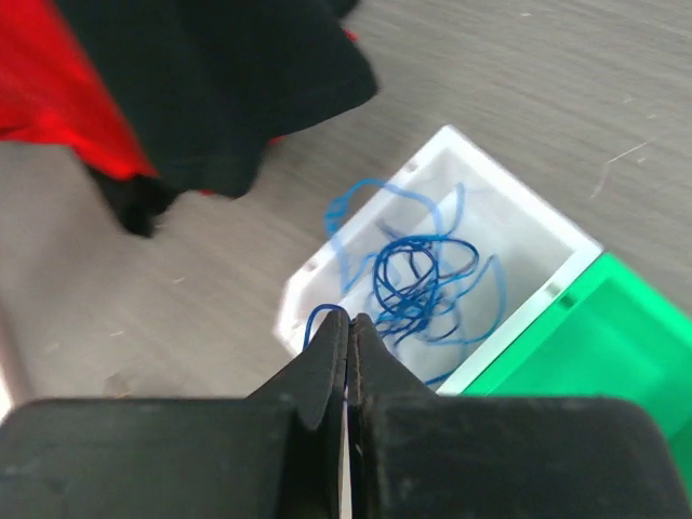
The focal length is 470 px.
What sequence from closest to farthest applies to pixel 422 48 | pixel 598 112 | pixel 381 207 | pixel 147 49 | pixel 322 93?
pixel 147 49, pixel 322 93, pixel 381 207, pixel 598 112, pixel 422 48

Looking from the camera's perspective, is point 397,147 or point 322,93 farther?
point 397,147

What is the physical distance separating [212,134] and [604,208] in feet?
0.92

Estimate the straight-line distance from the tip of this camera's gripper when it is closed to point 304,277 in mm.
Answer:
148

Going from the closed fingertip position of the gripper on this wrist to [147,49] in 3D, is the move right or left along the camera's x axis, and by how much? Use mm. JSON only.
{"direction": "left", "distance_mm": 65}

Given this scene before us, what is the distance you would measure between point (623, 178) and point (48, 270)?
0.50 meters

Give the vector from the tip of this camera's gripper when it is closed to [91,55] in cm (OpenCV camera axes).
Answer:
(-8.7, -9.0, 1.2)

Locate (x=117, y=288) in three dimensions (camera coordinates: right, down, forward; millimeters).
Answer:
(-204, 26, 420)

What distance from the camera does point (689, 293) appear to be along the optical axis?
30.5 centimetres

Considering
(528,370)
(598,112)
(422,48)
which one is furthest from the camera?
(422,48)

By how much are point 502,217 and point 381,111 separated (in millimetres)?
146

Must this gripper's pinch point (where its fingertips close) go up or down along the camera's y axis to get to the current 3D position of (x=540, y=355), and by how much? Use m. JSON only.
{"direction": "down", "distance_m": 0.046}

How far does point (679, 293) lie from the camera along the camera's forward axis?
0.31 metres

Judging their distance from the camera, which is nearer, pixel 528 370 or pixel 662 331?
pixel 662 331

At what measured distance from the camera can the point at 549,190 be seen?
1.127 ft

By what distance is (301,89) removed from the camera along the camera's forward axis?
22.2 centimetres

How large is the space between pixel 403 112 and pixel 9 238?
40.1 centimetres

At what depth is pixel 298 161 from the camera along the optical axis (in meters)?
0.40

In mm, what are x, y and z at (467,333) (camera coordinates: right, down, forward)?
(87, 53, 332)

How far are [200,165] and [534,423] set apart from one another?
0.18 metres

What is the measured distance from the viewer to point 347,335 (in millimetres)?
119

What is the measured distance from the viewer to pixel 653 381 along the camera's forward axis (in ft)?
0.97

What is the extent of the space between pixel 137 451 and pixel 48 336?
0.47m

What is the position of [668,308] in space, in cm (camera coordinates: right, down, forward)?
(16.8, 2.6, 23.8)

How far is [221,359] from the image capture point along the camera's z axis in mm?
380

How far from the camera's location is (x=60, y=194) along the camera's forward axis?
460 mm

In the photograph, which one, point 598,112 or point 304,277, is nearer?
point 304,277
